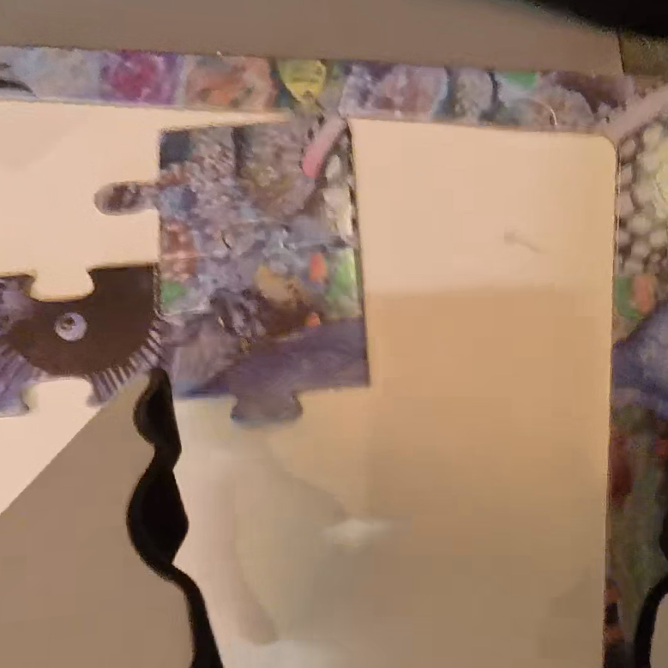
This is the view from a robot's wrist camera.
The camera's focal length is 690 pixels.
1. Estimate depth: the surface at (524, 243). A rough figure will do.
About 16 centimeters
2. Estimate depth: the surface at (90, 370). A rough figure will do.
About 17 centimeters
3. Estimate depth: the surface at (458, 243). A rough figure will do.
About 17 centimeters
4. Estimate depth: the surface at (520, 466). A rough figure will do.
About 15 centimeters
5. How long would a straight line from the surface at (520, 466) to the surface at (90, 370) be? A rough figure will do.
About 10 centimeters
